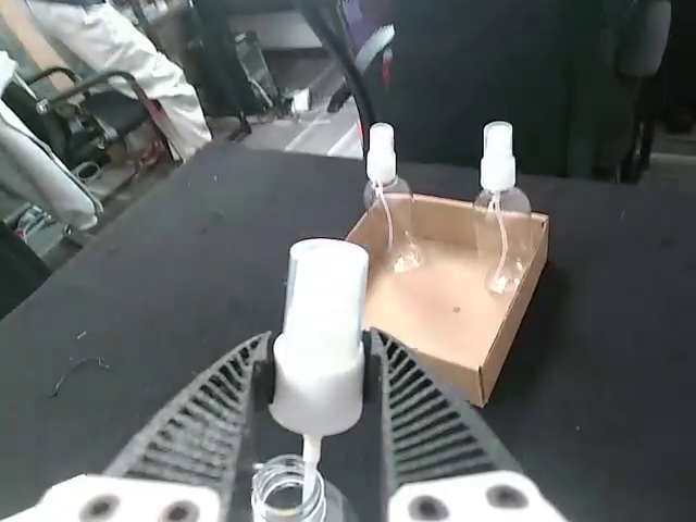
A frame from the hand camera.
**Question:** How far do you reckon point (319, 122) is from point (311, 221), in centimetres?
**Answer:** about 141.4 centimetres

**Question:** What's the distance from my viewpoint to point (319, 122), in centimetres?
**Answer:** about 185.3 centimetres

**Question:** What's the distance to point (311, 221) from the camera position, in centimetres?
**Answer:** about 51.8 centimetres

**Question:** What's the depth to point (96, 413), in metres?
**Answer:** about 0.438 metres

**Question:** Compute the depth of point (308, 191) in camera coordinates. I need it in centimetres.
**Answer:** about 55.2 centimetres

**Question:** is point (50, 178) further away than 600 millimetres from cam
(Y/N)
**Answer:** Y

